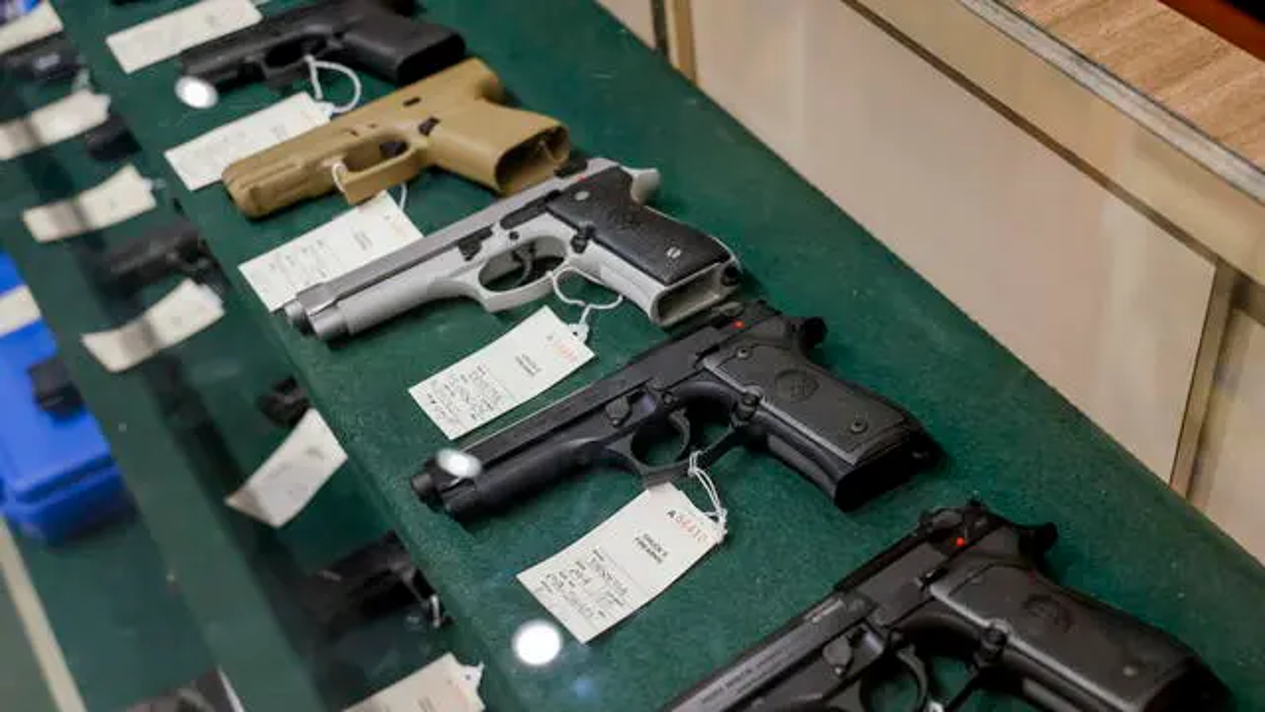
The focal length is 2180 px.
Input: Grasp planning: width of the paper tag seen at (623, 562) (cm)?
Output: Side to side, the width of the paper tag seen at (623, 562) is about 3.9 centimetres.
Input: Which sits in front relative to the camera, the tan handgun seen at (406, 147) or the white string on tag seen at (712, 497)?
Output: Out of the tan handgun seen at (406, 147) and the white string on tag seen at (712, 497), closest to the camera is the white string on tag.
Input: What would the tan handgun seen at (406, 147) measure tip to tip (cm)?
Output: The longest visible dimension of the tan handgun seen at (406, 147) is 17.7 centimetres.
